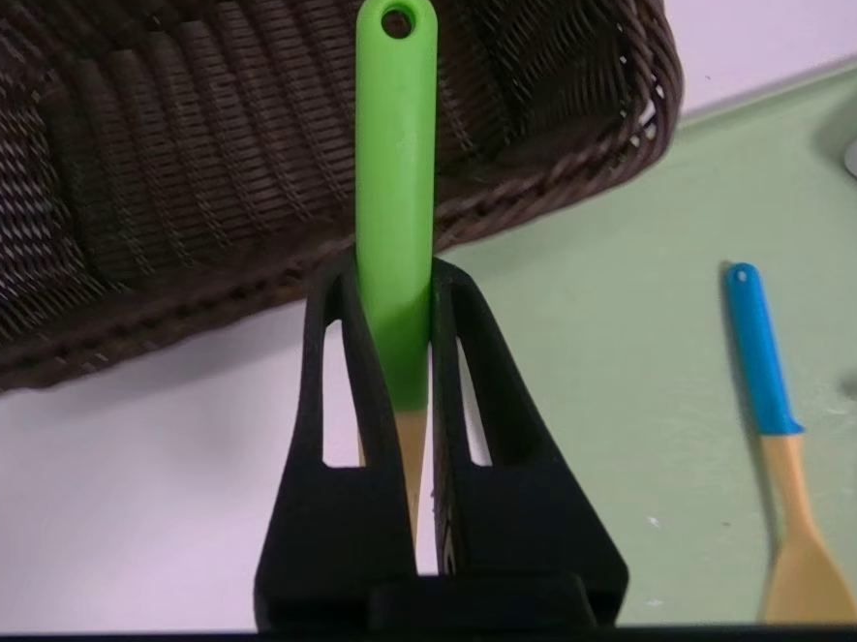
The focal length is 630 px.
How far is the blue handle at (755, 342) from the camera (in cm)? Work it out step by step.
Actual span: about 7.7 cm
Edge pixels: (734, 265), (782, 435)
Span in pixels = sqrt((782 - 734)^2 + (435 - 265)^2) = 177 px
Distance = focal length * actual span / span in pixels = 630 * 7.7 / 177 = 27.4 cm
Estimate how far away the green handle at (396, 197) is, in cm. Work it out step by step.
Actual span: about 1.4 cm
Edge pixels: (355, 197), (433, 198)
Span in pixels = sqrt((433 - 355)^2 + (198 - 197)^2) = 78 px
Distance = focal length * actual span / span in pixels = 630 * 1.4 / 78 = 11.3 cm
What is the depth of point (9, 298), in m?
0.275
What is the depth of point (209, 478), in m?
0.318
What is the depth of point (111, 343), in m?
0.227
